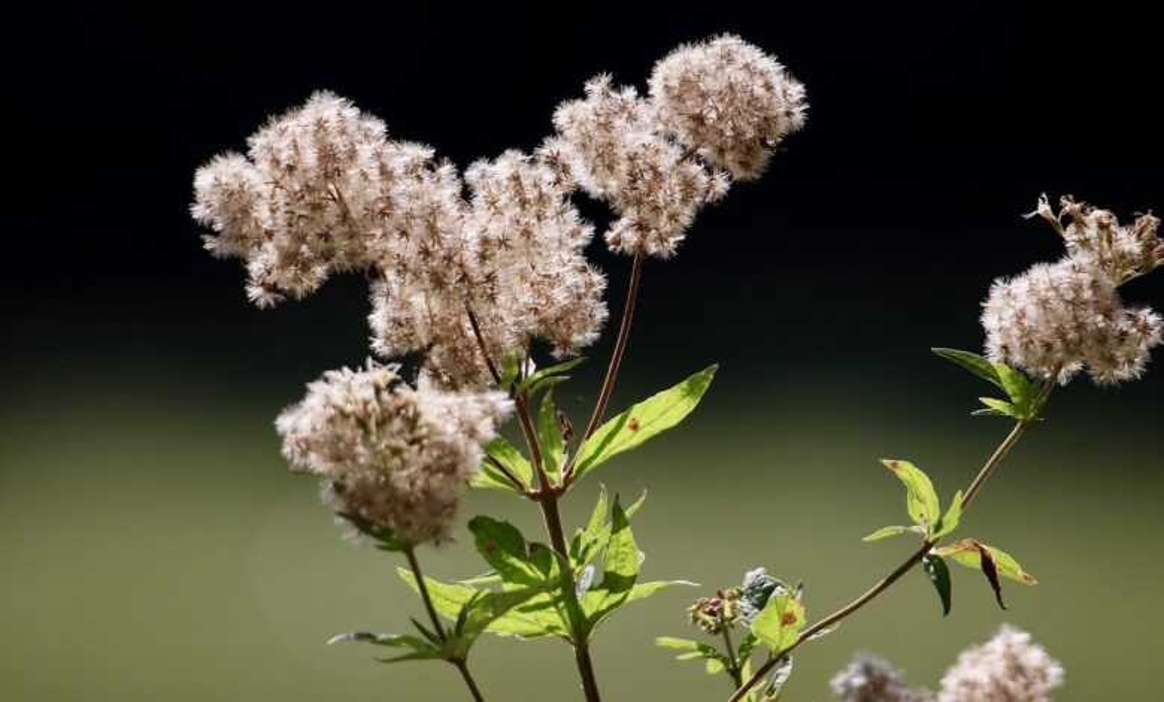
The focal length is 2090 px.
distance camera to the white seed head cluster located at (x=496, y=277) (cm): 41.3
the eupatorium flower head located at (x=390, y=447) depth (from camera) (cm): 36.5
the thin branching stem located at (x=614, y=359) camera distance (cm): 45.8
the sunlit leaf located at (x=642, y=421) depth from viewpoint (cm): 44.9
